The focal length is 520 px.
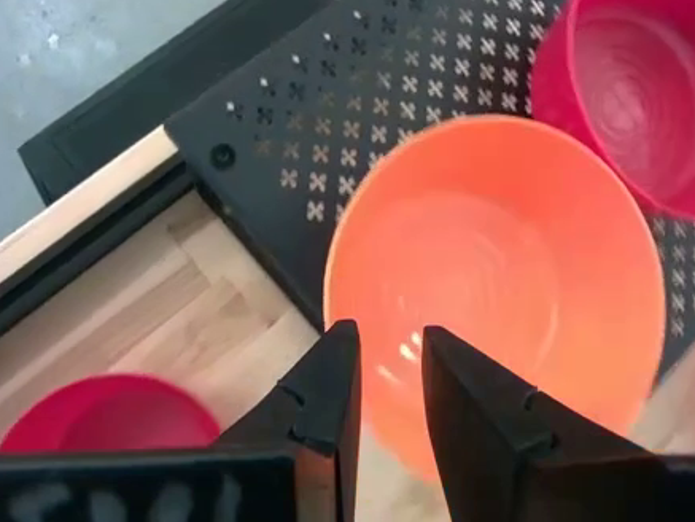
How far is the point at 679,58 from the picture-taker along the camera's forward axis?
0.233 meters

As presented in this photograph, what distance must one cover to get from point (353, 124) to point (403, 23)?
0.159ft

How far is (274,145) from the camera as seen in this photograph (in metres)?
0.196

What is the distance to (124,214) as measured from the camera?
29.7 centimetres

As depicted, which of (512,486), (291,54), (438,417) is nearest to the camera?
(512,486)

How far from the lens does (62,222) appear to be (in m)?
0.293

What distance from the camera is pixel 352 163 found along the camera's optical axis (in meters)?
0.202

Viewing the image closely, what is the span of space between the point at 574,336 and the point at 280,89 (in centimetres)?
14.7

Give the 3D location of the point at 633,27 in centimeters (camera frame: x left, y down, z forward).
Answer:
(-12.9, -10.5, 22.8)

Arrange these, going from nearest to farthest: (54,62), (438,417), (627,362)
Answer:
1. (438,417)
2. (627,362)
3. (54,62)

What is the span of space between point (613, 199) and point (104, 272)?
27.3 cm

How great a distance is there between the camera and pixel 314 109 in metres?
0.200

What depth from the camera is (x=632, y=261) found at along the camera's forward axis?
18.1 centimetres

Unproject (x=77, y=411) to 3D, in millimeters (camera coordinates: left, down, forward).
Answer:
(153, 85, 293)

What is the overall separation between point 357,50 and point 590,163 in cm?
9.9

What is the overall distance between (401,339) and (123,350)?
19.3 cm

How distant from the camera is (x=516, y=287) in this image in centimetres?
20.4

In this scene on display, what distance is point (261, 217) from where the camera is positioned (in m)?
0.194

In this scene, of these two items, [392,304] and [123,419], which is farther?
[123,419]

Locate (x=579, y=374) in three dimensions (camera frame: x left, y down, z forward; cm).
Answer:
(-8.5, 4.2, 18.8)

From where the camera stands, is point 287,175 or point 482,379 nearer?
point 482,379

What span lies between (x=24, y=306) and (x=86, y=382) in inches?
2.51

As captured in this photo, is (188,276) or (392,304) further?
(188,276)
